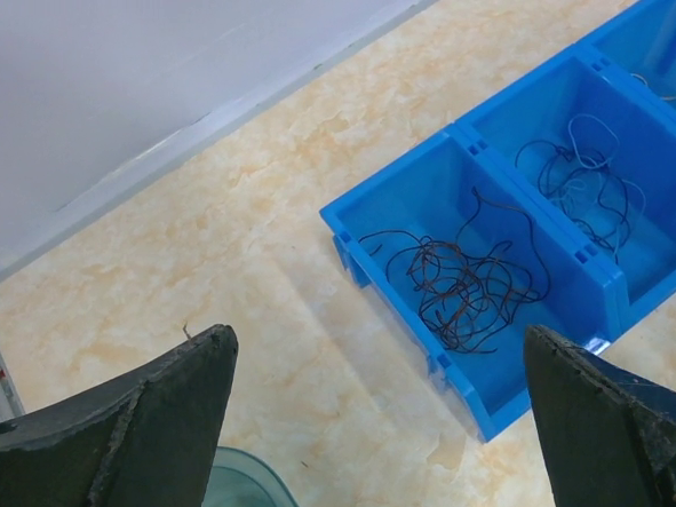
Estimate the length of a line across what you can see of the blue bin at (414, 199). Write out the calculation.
True size ≈ 15.2 cm
Edges: (405, 325), (544, 214)
Size in the image = √((544 - 405)² + (325 - 214)²) = 178 px
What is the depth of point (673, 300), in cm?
49.1
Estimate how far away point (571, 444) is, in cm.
11.1
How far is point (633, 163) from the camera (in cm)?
49.5
